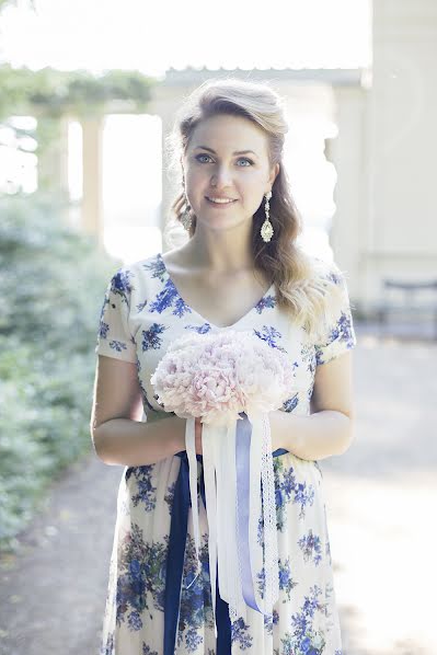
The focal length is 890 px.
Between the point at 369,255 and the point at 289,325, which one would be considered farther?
the point at 369,255

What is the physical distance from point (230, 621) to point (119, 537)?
1.25 ft

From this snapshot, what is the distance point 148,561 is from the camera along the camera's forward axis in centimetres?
221

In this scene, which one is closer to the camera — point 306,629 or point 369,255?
point 306,629

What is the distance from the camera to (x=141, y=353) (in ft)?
7.23

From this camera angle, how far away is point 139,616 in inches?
88.0

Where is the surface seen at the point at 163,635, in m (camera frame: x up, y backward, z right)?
(-0.75, -2.15, -0.13)

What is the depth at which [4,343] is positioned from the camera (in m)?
7.31

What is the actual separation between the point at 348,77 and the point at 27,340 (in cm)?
985

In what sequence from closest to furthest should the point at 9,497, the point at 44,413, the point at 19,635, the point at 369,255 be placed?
the point at 19,635 → the point at 9,497 → the point at 44,413 → the point at 369,255

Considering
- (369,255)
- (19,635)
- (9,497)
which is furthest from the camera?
(369,255)

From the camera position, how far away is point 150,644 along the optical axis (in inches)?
86.7

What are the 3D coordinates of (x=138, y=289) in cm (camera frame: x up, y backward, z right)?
(10, -227, -20)

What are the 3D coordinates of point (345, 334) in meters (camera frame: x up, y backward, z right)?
(-0.02, -2.30, 0.33)

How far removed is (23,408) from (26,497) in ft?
2.18

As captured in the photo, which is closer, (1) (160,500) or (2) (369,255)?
(1) (160,500)

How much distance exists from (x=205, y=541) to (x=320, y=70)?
14.7 m

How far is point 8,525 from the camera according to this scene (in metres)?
4.97

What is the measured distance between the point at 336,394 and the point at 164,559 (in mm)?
601

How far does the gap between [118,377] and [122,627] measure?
63cm

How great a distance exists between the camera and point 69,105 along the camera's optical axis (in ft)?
41.0

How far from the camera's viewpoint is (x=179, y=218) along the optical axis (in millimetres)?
2598

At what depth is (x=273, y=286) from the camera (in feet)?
7.55
